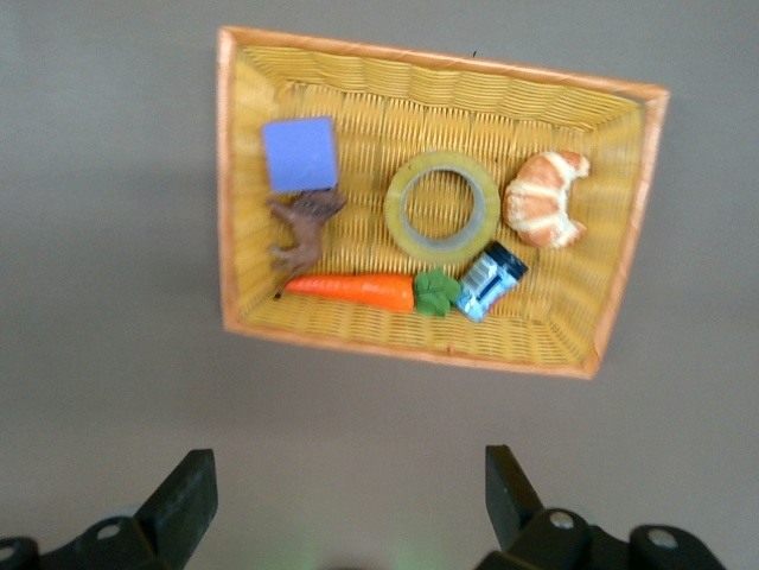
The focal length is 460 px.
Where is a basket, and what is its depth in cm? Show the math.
Location: (399, 103)
Edge pixels: (219, 178), (638, 235)
Span in pixels = √((638 − 219)² + (235 − 178)²) = 423 px
Real span ≈ 39.6 cm
Depth = focal length × real span ÷ span in pixels = 460 × 39.6 ÷ 423 = 43.1 cm
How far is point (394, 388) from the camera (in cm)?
55.2
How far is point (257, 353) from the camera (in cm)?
54.2
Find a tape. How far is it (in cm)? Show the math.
Location: (457, 248)
Edge pixels: (384, 207), (499, 207)
Span in pixels = 499 − 384 = 115 px
Real span ≈ 11.0 cm
Depth = focal length × real span ÷ span in pixels = 460 × 11.0 ÷ 115 = 44.0 cm
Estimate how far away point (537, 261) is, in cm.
50.5
